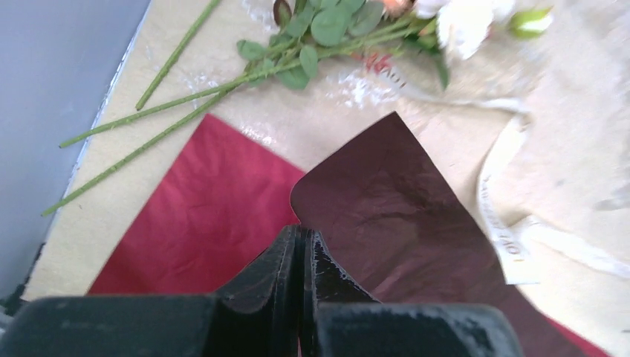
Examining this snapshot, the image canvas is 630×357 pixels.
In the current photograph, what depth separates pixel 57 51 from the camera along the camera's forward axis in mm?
271

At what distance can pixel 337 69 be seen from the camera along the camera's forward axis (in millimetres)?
334

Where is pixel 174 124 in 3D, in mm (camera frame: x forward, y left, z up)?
(327, 149, 56)

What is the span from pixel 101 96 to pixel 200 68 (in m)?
0.105

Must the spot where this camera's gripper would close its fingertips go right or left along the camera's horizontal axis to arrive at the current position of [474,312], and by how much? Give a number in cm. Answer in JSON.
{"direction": "right", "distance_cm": 2.3}

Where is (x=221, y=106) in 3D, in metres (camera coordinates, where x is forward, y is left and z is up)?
(0.330, 0.101, 0.075)

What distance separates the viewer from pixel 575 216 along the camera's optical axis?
0.367 metres

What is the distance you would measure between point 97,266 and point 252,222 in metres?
0.172

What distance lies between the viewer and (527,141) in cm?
35.5

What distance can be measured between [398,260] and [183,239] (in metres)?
0.230

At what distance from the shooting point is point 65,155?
32.5 cm

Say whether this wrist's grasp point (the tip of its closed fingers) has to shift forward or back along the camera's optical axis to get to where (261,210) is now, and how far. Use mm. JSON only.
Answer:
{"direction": "forward", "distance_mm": 194}

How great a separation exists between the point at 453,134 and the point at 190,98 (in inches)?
11.01

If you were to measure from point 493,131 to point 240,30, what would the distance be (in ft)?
0.953

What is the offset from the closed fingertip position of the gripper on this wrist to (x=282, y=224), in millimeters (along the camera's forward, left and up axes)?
(197, 32, -23)

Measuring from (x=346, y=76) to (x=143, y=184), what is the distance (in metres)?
0.240

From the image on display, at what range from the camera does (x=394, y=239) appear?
0.341 meters

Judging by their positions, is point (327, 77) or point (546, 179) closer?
point (327, 77)

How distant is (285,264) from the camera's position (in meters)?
0.094

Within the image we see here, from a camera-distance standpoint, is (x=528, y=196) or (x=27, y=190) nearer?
(x=27, y=190)

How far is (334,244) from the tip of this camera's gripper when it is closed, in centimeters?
19.2

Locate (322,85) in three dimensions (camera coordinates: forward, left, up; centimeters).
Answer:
(33.4, -0.3, 9.8)

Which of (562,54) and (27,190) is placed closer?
(27,190)

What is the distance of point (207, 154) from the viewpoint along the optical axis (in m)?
0.333

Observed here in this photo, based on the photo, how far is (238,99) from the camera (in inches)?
13.01
